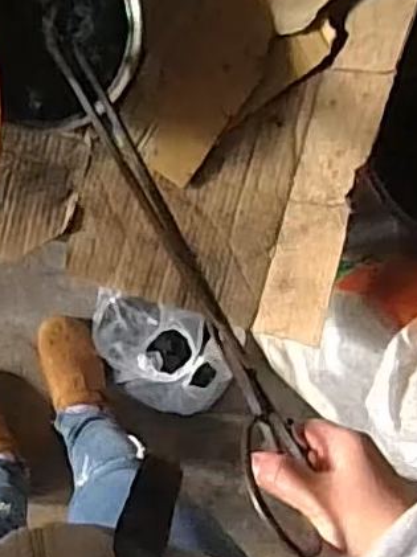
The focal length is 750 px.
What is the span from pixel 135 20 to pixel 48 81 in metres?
0.11

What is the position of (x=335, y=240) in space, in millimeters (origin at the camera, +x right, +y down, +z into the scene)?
(144, -42, 885)

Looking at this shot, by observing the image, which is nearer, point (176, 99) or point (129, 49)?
point (129, 49)

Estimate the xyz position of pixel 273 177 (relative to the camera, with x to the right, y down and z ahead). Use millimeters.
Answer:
(78, -121, 951)

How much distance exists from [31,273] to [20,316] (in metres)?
0.08

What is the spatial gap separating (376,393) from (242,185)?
0.979 feet

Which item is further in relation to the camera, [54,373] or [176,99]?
[54,373]

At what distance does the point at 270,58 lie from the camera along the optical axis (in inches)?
36.61

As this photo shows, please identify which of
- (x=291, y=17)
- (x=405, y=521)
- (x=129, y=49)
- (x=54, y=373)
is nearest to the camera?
(x=405, y=521)

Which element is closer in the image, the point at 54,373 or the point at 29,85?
the point at 29,85

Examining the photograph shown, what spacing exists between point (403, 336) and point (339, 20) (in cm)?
36.9

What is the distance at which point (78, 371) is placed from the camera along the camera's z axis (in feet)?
4.05

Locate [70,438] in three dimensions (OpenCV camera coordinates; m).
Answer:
(-0.218, 0.254, 1.163)

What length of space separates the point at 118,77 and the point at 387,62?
297 millimetres

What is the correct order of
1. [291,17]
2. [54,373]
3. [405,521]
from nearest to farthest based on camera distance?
1. [405,521]
2. [291,17]
3. [54,373]

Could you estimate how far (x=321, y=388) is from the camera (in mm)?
1103

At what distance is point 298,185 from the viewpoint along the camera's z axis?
0.94 metres

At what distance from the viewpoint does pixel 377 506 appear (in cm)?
43.6

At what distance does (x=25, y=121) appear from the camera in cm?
83.3

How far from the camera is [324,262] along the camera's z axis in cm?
89.1

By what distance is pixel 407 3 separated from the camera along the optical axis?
862 mm

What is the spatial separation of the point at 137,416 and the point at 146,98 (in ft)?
1.86

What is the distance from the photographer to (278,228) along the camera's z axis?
944 mm
